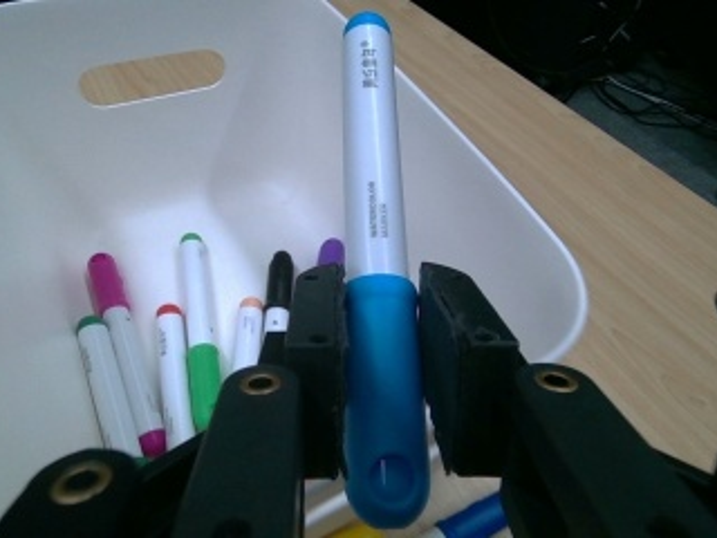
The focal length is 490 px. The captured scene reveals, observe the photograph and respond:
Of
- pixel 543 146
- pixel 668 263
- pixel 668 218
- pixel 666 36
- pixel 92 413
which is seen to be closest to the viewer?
pixel 92 413

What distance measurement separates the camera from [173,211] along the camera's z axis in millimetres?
336

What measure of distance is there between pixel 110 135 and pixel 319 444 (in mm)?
278

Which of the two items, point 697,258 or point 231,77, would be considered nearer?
point 231,77

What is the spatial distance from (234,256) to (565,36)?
1.579 m

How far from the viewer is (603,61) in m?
1.742

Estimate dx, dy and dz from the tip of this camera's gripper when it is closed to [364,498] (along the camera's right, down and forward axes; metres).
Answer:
(-0.004, 0.032, -0.031)

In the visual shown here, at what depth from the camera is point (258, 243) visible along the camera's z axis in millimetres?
333

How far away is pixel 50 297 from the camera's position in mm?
238

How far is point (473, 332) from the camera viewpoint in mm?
75

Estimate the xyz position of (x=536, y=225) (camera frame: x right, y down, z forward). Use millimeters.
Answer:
(61, -15, 170)

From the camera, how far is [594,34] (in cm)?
163.9

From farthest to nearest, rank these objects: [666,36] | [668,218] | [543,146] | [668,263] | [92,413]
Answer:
[666,36] > [543,146] > [668,218] > [668,263] > [92,413]

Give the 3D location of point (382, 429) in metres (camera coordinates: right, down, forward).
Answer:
(0.004, 0.028, 0.084)

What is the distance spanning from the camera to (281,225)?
345 millimetres

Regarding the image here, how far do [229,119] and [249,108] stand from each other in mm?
16

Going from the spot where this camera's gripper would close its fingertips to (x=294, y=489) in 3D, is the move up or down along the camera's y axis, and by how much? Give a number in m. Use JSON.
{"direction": "down", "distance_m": 0.016}

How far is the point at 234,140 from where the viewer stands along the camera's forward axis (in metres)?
0.331

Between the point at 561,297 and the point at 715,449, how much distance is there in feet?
0.696

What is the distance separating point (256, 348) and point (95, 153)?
0.507 ft

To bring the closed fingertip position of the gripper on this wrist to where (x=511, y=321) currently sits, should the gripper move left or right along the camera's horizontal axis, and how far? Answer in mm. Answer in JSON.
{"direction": "right", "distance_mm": 54}

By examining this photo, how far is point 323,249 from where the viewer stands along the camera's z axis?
31.8cm

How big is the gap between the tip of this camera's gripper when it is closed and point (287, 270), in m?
0.195

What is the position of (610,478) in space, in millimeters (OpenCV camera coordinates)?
(27, 22, 52)

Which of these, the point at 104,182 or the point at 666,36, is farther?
the point at 666,36

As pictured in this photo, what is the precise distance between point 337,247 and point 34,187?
17.9 cm
